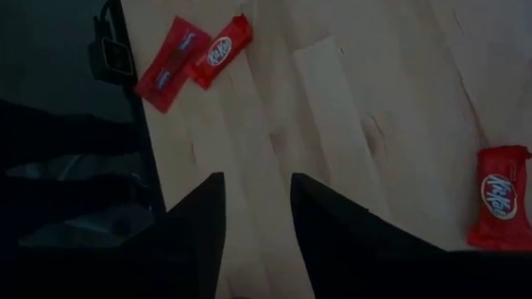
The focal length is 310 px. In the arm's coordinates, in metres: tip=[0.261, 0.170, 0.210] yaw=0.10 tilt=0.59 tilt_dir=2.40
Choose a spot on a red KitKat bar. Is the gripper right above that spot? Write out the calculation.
Red KitKat bar: pixel (205, 67)
Going straight down, the gripper lands at: (331, 163)
Gap right in the picture ~ -0.138 m
Gap up in the picture ~ 0.109 m
Picture right, in the arm's axes = (cos(yaw), sin(yaw)) = (cos(0.10), sin(0.10)) = (0.995, 0.100)
Picture up, in the arm's axes = (-sin(yaw), cos(yaw)) = (-0.100, 0.995)
Move = gap right * picture right + gap up * picture up = -0.138 * (0.995, 0.100) + 0.109 * (-0.100, 0.995) = (-0.148, 0.095) m
Target = tip + move = (0.261, 0.170) + (-0.148, 0.095) = (0.113, 0.265) m
Distance to move = sqrt((-0.148)**2 + 0.095**2) = 0.176 m
Lined up (within 0.02 m)? 0.176 >= 0.02, so no
